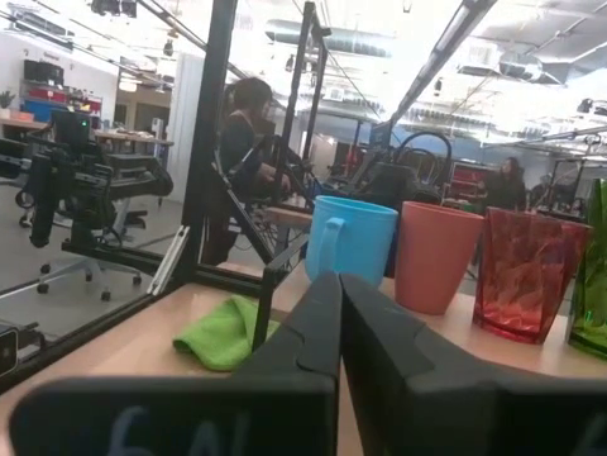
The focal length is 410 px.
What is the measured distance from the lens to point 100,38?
4.731 m

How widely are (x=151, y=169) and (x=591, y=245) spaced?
824 mm

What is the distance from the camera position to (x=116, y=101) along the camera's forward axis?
497.5 cm

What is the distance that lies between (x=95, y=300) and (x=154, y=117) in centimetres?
462.2

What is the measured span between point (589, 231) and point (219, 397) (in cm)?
43.1

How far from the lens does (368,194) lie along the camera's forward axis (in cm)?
66.4

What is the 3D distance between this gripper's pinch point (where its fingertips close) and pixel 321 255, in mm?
289

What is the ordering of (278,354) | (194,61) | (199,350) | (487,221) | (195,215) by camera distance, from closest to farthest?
1. (278,354)
2. (487,221)
3. (199,350)
4. (195,215)
5. (194,61)

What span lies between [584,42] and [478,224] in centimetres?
542.0

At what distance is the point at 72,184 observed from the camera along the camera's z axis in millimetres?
799

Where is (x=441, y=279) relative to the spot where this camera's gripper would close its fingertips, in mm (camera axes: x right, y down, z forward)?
(129, 32, 301)

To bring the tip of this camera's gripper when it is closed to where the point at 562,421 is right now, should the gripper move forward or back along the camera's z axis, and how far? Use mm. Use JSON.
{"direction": "back", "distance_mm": 73}

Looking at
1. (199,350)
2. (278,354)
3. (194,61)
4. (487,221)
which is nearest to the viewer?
(278,354)

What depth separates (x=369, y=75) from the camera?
4.787 meters

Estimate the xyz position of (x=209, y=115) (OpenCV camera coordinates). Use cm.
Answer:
(-17.4, -20.6, 75.3)

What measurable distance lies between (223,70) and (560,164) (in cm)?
470.0

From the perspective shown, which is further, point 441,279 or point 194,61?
point 194,61

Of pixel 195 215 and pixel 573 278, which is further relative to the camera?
pixel 195 215

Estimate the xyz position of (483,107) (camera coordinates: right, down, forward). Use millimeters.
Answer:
(2112, -1418, 4872)

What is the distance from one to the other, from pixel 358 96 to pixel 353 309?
5.066 metres

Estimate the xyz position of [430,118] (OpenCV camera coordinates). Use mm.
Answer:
(1518, -1310, 4965)

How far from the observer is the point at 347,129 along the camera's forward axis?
485.1 cm

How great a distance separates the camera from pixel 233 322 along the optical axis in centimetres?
59.9

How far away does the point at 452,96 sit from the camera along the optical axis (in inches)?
191.94

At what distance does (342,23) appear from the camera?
4639 millimetres

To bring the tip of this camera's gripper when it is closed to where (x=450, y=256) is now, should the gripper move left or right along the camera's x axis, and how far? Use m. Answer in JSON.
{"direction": "right", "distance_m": 0.135}
